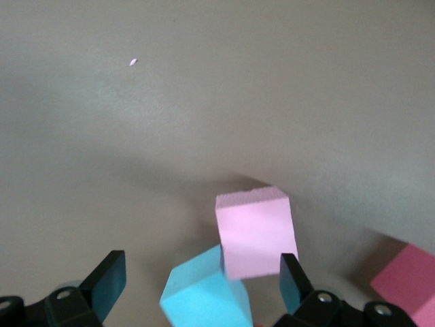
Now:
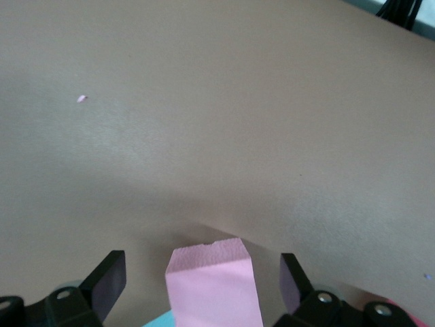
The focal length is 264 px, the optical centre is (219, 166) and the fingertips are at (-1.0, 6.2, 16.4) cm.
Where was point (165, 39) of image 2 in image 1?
[206, 3]
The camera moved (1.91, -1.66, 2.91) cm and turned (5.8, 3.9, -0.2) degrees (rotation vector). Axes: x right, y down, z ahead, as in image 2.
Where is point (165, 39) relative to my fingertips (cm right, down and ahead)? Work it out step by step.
Match in image 1: (206, 3)
Lens distortion: small
Without the rotation = (206, 3) rotated by (-5.8, -3.9, 0.2) degrees = (190, 37)
Parallax in x = 190 - 165 = 25 px
Pixels from centre = 190 - 219 = -29 px
Depth = (focal length * move right - pixels from centre * move ahead) / parallax = (264 * 1.91 - (-29) * 2.91) / 25 = (504.24 - (-84.39)) / 25 = 588.63 / 25 = 23.5 cm
Right of the camera = (x - centre x) * depth / focal length = (165 - 219) * 23.5 / 264 = -4.8 cm
Down from the camera = (y - centre y) * depth / focal length = (39 - 166) * 23.5 / 264 = -11.3 cm
Offset = (right, down, depth) - fingertips = (-4.8, -11.3, 23.5) - (-1.0, 6.2, 16.4) = (-3.8, -17.5, 7.1) cm
Is that point where the fingertips would close? no
